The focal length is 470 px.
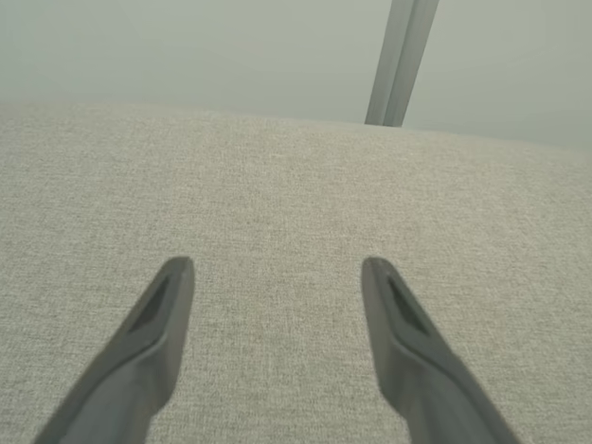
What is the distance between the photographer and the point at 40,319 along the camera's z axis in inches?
8.09

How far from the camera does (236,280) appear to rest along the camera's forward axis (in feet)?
0.797

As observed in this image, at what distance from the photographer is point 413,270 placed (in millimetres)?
269

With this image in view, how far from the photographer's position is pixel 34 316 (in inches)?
8.11

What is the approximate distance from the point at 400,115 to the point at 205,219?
0.559m

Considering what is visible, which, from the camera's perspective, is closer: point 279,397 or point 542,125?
point 279,397

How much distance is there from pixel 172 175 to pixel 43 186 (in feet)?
0.275

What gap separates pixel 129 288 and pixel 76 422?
171 mm

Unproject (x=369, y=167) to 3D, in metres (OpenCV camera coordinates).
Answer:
(0.057, -0.042, 0.365)

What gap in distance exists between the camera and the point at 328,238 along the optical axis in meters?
0.283

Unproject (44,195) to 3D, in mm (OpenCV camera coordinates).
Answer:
(-158, -17, 282)

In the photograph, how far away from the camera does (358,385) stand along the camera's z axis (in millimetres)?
203

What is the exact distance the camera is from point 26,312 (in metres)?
0.207

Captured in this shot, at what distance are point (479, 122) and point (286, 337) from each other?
0.688 meters

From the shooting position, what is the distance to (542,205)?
352 mm

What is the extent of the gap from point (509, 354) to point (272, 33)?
0.573m

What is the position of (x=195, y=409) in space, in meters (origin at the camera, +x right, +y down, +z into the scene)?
(-0.041, 0.077, 0.183)

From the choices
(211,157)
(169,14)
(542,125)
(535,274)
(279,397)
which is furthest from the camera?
(542,125)

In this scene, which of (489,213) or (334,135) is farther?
(334,135)

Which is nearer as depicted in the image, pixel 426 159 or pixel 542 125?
pixel 426 159

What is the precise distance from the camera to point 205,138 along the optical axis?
1.226 feet

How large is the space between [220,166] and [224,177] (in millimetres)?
17

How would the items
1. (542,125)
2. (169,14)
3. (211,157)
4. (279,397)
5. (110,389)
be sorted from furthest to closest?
1. (542,125)
2. (169,14)
3. (211,157)
4. (279,397)
5. (110,389)
